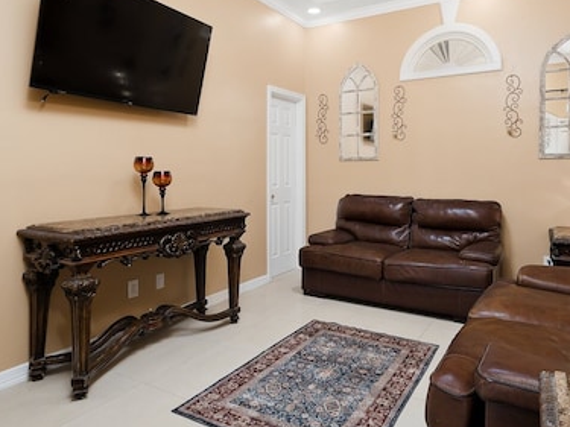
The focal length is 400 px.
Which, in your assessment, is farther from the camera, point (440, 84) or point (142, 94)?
point (440, 84)

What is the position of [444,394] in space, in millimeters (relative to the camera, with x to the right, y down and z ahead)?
(578, 641, 1410)

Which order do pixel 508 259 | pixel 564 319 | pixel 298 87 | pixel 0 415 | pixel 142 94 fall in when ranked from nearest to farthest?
pixel 564 319 → pixel 0 415 → pixel 142 94 → pixel 508 259 → pixel 298 87

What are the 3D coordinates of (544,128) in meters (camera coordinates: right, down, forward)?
(2.52, -0.82, 3.51)

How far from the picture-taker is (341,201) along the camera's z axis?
451 cm

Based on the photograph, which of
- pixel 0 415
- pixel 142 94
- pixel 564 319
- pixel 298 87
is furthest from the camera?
pixel 298 87

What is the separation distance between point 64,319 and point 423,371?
2341 mm

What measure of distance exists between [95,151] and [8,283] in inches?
37.8

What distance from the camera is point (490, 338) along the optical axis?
1.72m

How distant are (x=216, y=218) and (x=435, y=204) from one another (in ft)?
7.30

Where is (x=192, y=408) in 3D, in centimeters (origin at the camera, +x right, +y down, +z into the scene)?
(-47, 102, 225)

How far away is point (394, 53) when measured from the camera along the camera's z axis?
4277 mm

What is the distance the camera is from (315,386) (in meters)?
2.37

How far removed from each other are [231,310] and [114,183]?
1.33m

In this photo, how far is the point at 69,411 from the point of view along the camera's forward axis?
229 centimetres

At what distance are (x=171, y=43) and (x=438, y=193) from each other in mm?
2976

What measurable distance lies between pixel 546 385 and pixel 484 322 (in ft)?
3.29

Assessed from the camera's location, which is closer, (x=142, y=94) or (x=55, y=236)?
(x=55, y=236)

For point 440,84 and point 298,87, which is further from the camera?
point 298,87

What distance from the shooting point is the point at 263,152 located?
14.3ft

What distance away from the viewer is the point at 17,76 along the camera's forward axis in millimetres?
2476

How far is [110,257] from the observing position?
8.02ft

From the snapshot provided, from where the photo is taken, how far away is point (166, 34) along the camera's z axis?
3.05m
